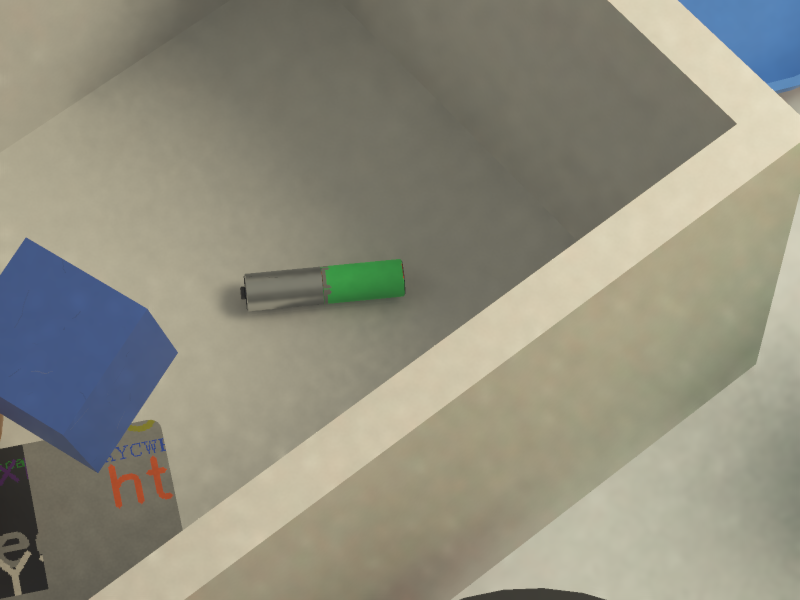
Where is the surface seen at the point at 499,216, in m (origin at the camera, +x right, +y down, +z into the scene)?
(0.028, -0.024, 0.813)

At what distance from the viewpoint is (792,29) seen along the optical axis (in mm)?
843

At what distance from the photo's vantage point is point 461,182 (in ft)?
2.685

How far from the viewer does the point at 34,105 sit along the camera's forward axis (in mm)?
816

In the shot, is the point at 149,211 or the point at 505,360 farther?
the point at 149,211

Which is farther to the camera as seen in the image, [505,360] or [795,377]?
[795,377]

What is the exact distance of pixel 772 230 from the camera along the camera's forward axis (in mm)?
721

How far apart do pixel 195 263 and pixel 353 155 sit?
0.186 feet

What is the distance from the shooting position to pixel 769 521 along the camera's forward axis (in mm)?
771

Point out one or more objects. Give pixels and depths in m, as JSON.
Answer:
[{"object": "cube", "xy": [74, 355], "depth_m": 0.691}]

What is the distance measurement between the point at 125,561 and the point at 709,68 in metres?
0.203

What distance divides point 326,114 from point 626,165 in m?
0.112

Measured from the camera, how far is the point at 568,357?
2.249 ft

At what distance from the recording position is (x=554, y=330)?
66.6cm

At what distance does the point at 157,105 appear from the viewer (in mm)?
830

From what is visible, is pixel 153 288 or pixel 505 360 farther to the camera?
pixel 153 288

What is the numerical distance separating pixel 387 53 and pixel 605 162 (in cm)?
10.2

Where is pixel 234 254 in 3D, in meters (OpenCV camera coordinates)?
(-0.046, -0.013, 0.806)
